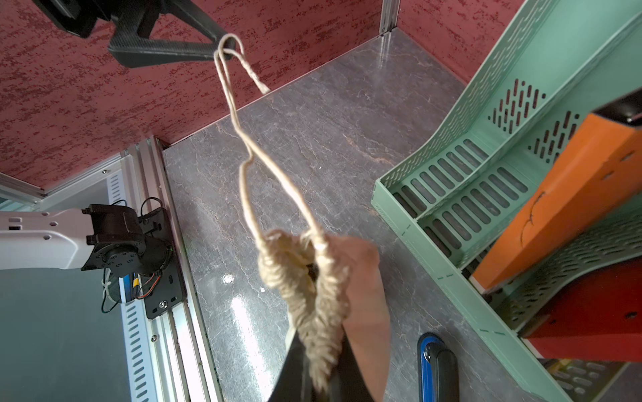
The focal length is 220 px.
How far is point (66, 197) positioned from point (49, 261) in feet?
1.25

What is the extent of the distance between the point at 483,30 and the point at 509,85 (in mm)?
192

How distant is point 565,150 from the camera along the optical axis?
13.8 centimetres

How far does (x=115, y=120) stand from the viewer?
1.679ft

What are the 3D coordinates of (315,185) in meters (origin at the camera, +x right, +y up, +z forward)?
(-0.002, 0.022, 0.470)

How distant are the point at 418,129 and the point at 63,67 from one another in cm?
69.4

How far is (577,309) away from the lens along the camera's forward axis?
0.751 ft

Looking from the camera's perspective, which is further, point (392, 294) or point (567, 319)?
point (392, 294)

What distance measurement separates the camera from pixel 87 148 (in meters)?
0.53

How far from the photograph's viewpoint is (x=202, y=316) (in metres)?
0.40

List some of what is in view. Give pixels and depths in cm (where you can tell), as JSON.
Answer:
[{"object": "blue stapler", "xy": [436, 369], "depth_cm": 28.7}, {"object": "drawstring", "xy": [243, 139]}]

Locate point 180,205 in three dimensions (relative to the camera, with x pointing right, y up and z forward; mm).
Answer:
(-297, -17, 491)

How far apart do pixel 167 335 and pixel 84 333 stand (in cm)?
16.3

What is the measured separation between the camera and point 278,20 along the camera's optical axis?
52.5 cm

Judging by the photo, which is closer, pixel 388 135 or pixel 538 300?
pixel 538 300

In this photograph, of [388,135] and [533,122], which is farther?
[388,135]

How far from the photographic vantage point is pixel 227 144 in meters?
0.54

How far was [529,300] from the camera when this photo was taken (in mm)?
302
